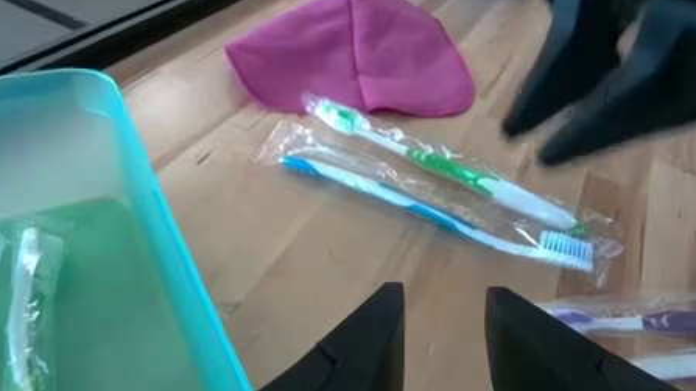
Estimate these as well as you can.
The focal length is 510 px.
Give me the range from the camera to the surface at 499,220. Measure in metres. About 0.291 metres from the camera.
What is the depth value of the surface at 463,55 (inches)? Maybe 17.3 inches.
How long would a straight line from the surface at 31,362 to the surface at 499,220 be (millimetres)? That's roughly 233 millimetres.
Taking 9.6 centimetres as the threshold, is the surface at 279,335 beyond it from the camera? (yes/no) yes
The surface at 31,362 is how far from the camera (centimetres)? 19.8 centimetres, roughly.
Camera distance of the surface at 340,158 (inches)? 11.9 inches or so.
